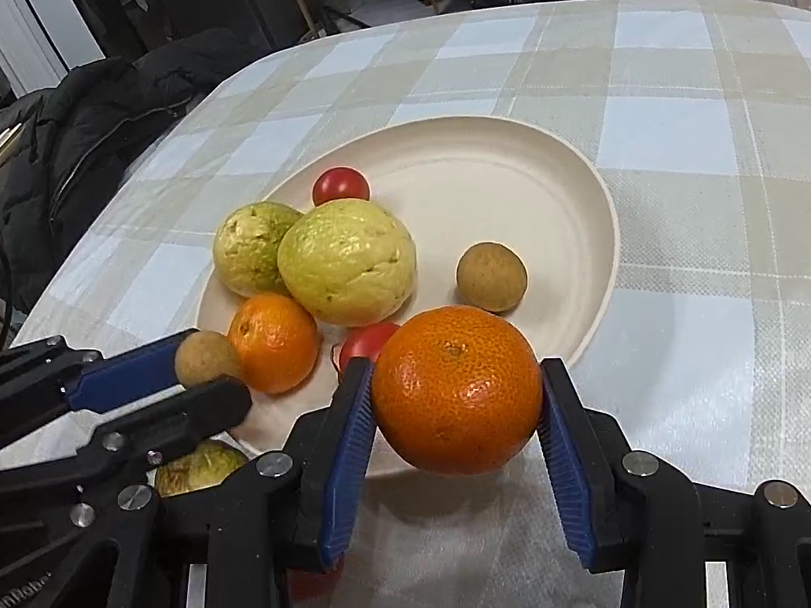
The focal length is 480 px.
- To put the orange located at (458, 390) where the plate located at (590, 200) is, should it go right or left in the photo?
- right
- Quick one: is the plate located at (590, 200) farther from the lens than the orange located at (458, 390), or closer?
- farther
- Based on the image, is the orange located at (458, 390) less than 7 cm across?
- yes
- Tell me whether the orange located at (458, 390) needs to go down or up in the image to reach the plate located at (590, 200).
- up
